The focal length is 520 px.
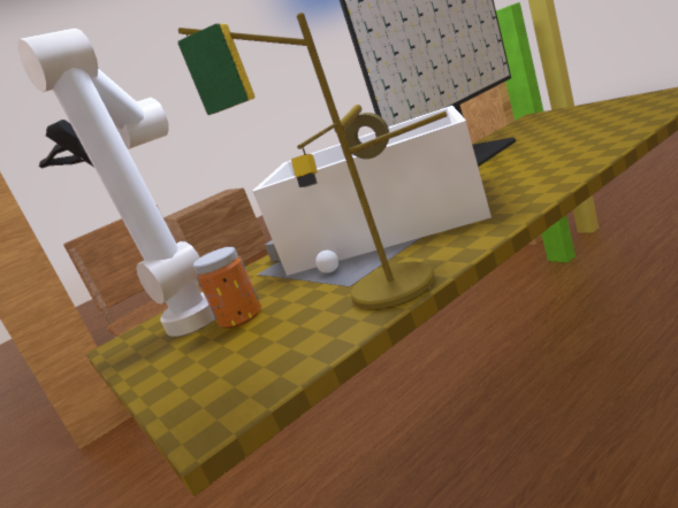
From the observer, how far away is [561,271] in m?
2.28

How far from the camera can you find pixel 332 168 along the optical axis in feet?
2.90

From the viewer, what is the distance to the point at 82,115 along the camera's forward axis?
30.77 inches

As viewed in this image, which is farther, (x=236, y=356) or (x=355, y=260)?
(x=355, y=260)

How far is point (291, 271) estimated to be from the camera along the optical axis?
963 mm

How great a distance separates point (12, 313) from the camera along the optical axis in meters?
2.07

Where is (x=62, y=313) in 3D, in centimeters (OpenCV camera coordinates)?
(-117.1, 25.1, 217.8)

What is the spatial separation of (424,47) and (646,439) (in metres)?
1.12

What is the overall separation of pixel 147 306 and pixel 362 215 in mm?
1663

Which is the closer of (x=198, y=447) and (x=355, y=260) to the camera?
(x=198, y=447)

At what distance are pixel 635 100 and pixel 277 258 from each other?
0.99 meters

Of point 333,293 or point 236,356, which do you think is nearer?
point 236,356

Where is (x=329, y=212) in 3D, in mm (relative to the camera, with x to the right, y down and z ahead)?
(-16, -74, 913)

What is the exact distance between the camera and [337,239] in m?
0.93

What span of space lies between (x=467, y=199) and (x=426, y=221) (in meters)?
0.08

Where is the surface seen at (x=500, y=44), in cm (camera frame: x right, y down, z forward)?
(44.4, -57.9, 143.4)

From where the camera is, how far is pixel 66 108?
783 mm

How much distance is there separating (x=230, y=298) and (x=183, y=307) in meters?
0.12

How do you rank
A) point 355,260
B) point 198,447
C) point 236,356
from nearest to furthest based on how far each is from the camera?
1. point 198,447
2. point 236,356
3. point 355,260

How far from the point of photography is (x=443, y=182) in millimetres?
871

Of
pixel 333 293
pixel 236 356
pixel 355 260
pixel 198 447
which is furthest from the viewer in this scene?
pixel 355 260

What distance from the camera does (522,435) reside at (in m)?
1.48

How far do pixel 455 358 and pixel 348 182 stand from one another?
4.084ft
